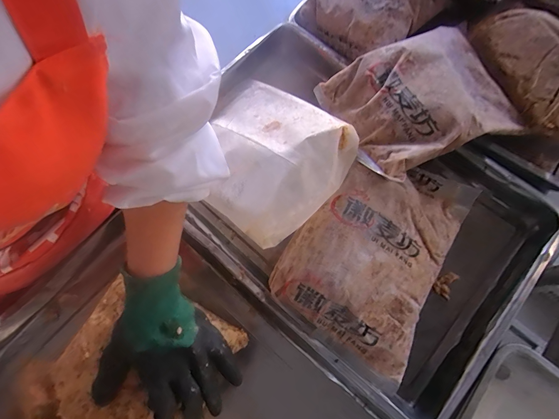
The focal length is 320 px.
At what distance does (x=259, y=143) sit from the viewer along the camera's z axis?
43.2cm

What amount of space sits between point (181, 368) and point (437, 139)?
1.392 feet

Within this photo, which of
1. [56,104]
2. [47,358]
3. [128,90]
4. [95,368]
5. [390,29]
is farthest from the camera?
[390,29]

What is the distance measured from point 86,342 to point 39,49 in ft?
1.207

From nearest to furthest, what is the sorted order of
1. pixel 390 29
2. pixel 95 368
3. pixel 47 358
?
pixel 95 368
pixel 47 358
pixel 390 29

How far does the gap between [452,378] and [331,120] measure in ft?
1.226

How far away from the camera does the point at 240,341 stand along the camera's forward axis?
0.419 meters

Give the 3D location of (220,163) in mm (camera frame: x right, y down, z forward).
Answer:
(-64, -50, 342)

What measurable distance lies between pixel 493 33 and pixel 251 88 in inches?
15.70

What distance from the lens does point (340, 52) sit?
0.584m

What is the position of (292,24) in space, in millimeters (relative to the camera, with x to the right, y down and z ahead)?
(24, -353, 609)

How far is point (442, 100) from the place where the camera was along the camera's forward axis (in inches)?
16.88

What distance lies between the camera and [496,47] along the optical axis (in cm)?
51.8

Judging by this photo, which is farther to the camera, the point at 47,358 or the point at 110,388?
the point at 47,358

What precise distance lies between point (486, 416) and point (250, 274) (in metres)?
0.403

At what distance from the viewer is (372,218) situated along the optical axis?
1.411 ft

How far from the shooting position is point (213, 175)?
336 mm

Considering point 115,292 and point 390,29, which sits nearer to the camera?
point 115,292

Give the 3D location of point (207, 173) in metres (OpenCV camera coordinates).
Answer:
(-0.074, -0.037, 0.329)

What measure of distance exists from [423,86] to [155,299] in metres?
0.449

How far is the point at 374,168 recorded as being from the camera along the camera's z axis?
1.424 ft

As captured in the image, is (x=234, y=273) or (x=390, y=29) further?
(x=390, y=29)

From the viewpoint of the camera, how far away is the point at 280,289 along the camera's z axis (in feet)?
1.373
